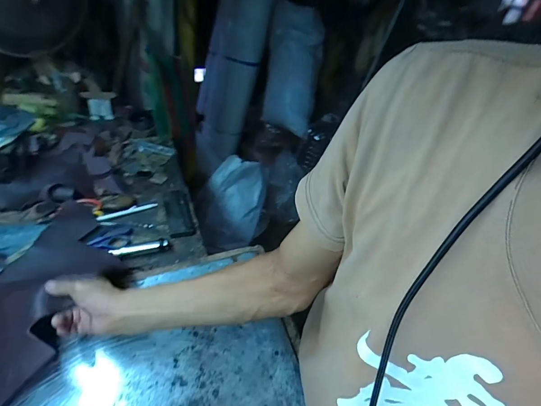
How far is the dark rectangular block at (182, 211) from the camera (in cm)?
76.0
